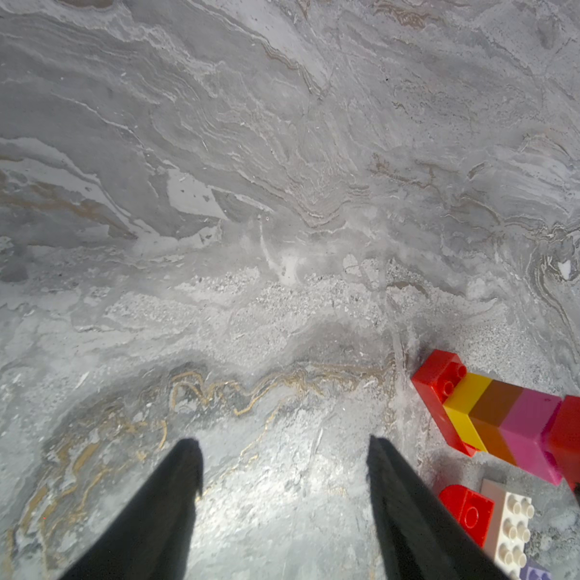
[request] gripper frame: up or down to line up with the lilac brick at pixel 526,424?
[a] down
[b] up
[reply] a
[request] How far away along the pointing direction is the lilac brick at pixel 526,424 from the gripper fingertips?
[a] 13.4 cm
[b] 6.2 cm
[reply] b
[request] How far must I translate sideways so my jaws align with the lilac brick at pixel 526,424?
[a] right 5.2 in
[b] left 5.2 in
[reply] a
